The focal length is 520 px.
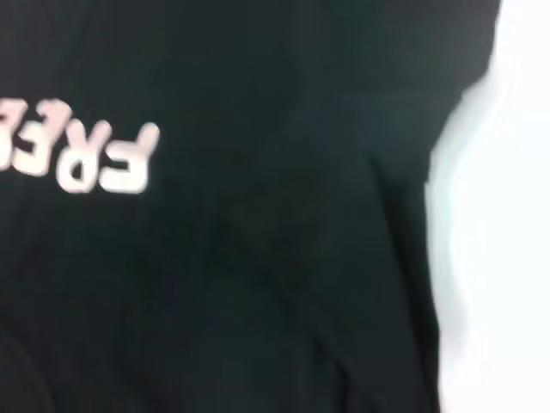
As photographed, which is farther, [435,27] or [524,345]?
[435,27]

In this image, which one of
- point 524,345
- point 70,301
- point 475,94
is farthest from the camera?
point 70,301

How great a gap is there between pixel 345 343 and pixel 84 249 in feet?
0.552

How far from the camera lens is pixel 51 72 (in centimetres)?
37.1

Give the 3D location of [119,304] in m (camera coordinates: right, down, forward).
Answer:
(-0.091, 0.054, 0.296)

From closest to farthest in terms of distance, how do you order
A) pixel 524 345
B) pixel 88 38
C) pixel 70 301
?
pixel 524 345
pixel 70 301
pixel 88 38

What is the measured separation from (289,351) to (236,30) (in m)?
0.196

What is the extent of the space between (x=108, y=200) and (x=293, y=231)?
12.4 cm

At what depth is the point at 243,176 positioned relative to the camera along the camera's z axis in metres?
0.292

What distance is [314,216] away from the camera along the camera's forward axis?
0.886 ft

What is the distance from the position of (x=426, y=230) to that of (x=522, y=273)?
1.77 inches

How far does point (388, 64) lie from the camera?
282mm

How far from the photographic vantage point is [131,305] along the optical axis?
0.294 m

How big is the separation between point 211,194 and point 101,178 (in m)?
0.079

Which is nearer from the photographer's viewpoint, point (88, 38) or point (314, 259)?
point (314, 259)

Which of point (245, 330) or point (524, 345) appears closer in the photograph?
point (524, 345)

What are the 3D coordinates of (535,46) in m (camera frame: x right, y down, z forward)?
(0.126, -0.079, 0.259)

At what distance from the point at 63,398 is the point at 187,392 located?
77 millimetres

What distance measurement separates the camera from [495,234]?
241mm

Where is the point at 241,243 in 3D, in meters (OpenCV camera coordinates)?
(-0.021, 0.019, 0.281)

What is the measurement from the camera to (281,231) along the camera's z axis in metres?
0.274

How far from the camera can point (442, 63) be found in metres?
0.272

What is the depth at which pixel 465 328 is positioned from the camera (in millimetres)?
234
